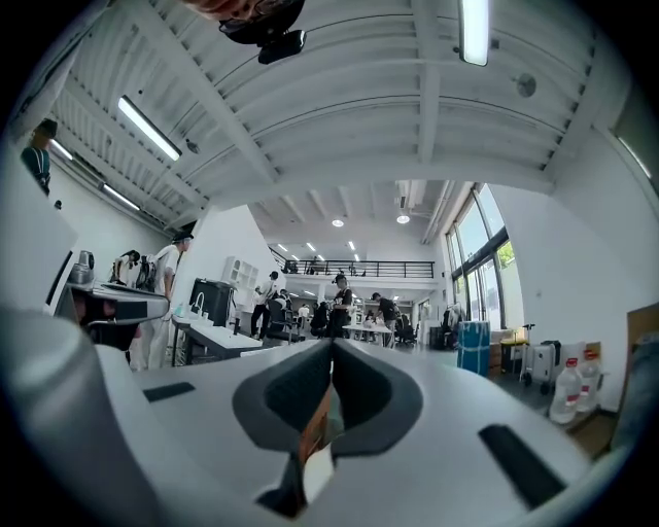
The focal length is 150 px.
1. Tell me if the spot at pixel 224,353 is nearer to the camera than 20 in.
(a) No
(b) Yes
(a)
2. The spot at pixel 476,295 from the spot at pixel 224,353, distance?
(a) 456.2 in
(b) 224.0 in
(b)
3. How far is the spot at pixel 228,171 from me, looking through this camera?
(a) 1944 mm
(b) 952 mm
(a)
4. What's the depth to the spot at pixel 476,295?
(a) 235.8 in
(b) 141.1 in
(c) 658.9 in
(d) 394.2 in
(b)
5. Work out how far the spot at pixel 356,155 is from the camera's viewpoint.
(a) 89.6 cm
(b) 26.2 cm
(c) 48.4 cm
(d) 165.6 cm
(d)
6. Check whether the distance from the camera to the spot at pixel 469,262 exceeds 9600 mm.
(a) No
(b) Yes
(a)
